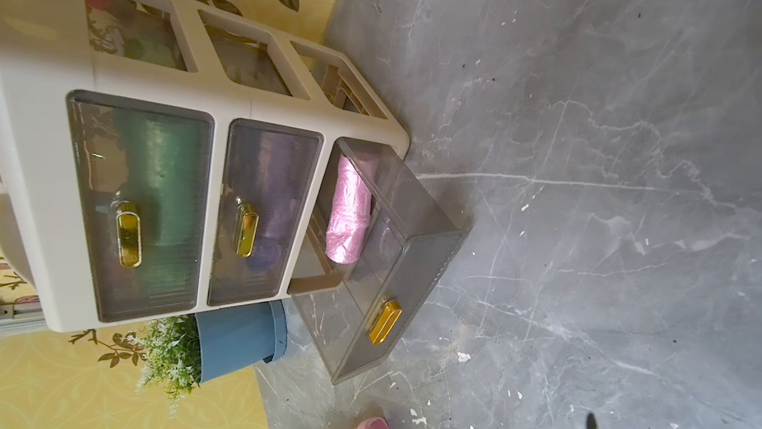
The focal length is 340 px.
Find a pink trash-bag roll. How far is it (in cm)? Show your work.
Position in the image: (351, 197)
Edges: (331, 208), (369, 214)
Apparent size = sqrt((369 - 331)**2 + (214 - 208)**2) = 38 px
True size ~ 3.9 cm
Depth = focal length * true size / apparent size = 340 * 3.9 / 38 = 34.9 cm
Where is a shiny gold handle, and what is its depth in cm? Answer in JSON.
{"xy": [391, 312], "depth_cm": 28.0}
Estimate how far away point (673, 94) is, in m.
0.180
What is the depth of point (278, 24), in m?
0.432
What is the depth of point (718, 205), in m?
0.170
